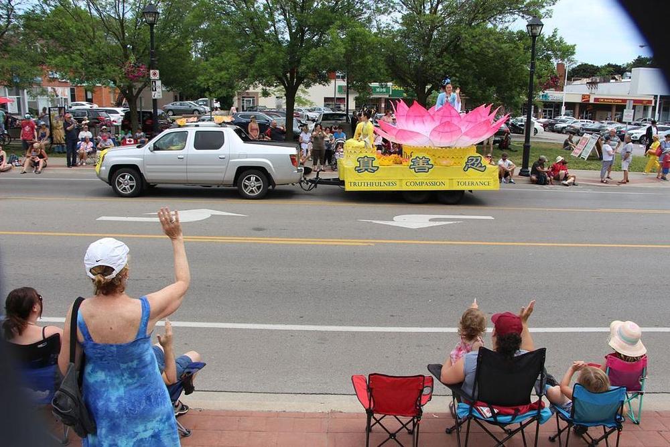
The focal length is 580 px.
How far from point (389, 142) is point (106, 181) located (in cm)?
767

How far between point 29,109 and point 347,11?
39.7 metres

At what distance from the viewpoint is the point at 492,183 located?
13.7 meters

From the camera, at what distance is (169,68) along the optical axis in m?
26.4

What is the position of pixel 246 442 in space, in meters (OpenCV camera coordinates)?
(-0.60, 1.49, 3.93)

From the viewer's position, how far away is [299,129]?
3209cm

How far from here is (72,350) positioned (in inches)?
107

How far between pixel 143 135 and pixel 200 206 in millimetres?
9189

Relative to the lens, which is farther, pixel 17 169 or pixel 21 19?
pixel 21 19

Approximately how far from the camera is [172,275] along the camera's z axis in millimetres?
7809

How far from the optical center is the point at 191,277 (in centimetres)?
772

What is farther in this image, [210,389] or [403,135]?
[403,135]

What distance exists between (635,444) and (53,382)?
392 cm

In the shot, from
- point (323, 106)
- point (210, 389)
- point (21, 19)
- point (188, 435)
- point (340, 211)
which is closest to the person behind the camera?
point (188, 435)

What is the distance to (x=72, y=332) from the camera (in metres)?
2.70

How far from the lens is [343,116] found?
108ft

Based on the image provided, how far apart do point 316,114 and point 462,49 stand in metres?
25.4

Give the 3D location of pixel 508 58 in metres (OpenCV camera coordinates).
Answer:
(7.18, -6.84, 24.00)

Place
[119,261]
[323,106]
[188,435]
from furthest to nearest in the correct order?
[323,106], [188,435], [119,261]

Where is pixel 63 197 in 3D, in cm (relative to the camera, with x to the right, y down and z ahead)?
(-640, -62, 1364)

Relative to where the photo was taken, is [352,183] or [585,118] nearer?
[352,183]

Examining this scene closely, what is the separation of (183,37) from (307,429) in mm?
24093

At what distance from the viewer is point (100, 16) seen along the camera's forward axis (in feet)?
80.5
